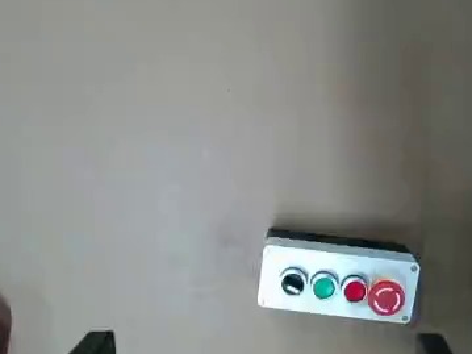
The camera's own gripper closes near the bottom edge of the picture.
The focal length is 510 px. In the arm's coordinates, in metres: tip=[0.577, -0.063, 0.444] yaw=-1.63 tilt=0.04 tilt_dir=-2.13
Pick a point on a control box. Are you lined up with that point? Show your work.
Control box: at (322, 274)
Where the gripper would land: (284, 164)
Gap right in the picture ≈ 0.041 m
Gap up in the picture ≈ -0.110 m
Picture right, in the arm's axes = (cos(yaw), sin(yaw)) = (cos(-1.63), sin(-1.63)) = (-0.059, -0.998)
Picture up, in the arm's axes = (-sin(yaw), cos(yaw)) = (0.998, -0.059)
Move = gap right × picture right + gap up × picture up = 0.041 × (-0.059, -0.998) + (-0.110) × (0.998, -0.059) = (-0.112, -0.034) m
New position = tip + move = (0.577, -0.063) + (-0.112, -0.034) = (0.465, -0.097) m
Distance to move = √((-0.112)² + (-0.034)²) = 0.117 m
Lined up (within 0.02 m)? 0.117 ≥ 0.02, so no
